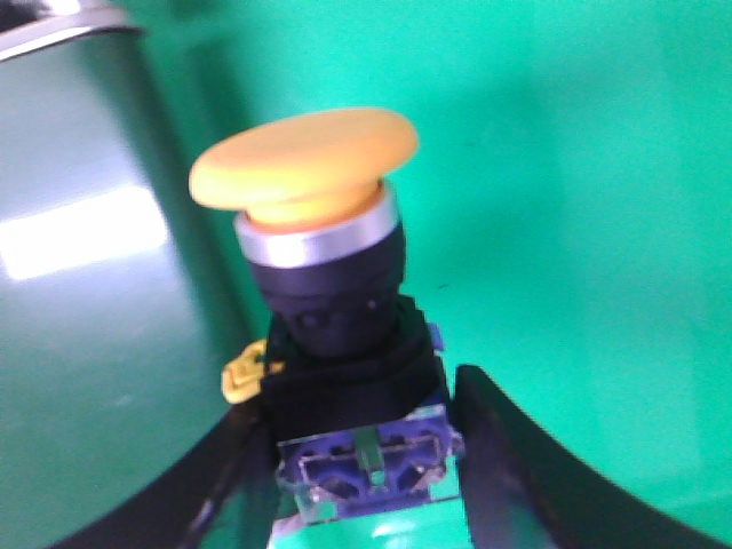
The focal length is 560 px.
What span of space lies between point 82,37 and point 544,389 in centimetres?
20.7

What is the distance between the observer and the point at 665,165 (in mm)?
215

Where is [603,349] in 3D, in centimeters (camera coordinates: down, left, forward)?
(3.6, -9.5, 23.1)

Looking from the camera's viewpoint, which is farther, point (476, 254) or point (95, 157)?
point (476, 254)

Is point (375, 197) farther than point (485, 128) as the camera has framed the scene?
No

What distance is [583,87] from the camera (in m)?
0.21

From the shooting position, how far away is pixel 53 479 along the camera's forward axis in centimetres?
17.2

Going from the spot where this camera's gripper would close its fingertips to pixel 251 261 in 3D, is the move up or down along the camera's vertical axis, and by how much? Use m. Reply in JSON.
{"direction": "up", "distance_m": 0.032}

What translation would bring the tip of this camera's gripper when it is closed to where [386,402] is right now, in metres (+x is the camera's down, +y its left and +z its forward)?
(-0.007, -0.002, -0.016)

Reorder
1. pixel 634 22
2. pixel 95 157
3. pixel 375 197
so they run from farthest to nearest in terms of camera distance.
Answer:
pixel 634 22
pixel 95 157
pixel 375 197

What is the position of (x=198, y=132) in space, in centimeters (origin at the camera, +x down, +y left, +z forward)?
(-4.8, 6.4, 20.8)

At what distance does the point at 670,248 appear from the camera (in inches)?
8.75

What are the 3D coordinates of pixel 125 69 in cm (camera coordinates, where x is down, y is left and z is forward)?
(-5.8, 7.3, 16.9)

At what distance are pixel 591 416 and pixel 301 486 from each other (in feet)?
0.56

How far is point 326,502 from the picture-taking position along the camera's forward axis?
0.356 ft

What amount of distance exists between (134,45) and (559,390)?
0.665ft

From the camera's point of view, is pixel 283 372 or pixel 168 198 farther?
pixel 168 198

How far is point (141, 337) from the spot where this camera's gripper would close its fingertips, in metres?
0.09

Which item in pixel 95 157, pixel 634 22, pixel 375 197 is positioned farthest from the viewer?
pixel 634 22

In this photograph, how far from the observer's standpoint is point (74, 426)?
170 mm

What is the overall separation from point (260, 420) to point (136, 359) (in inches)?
3.53

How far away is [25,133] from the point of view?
0.16 meters

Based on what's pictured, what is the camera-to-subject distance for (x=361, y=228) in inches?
3.65

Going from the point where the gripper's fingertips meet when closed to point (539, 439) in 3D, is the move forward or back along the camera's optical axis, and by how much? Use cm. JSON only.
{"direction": "back", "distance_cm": 3.2}

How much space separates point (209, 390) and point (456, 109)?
132mm

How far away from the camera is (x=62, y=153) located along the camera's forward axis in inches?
6.32
